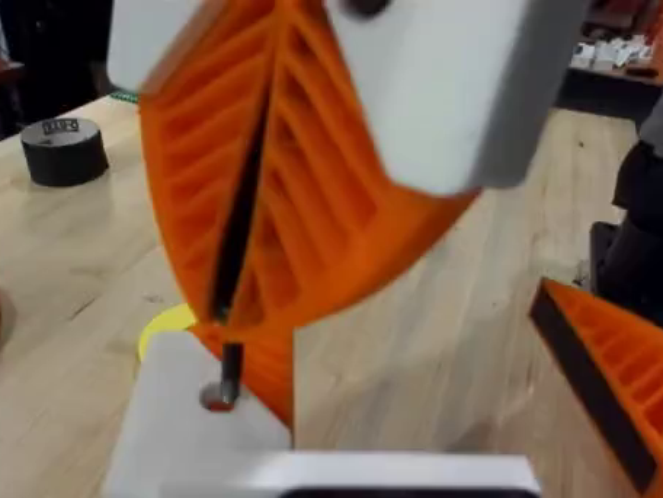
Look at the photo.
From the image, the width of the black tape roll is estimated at 8.3 cm.
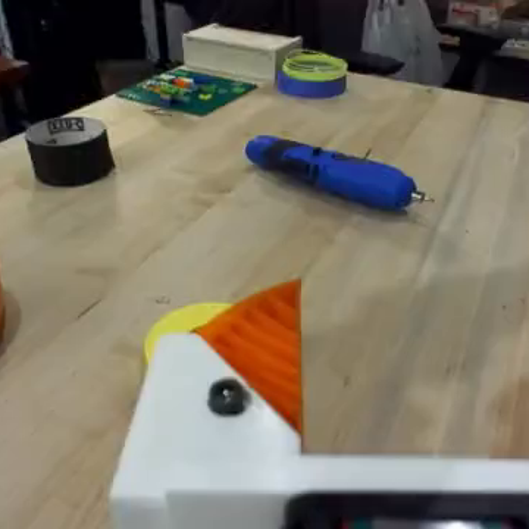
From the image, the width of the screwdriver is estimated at 4.2 cm.
